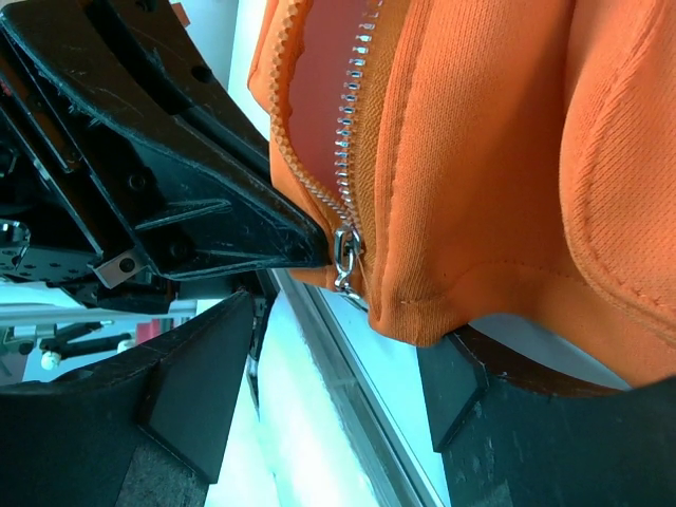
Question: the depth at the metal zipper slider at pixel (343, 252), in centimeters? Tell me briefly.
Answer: Approximately 11.6 cm.

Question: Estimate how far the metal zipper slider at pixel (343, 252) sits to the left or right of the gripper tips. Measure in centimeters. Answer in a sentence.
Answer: I'd say 0.5 cm right.

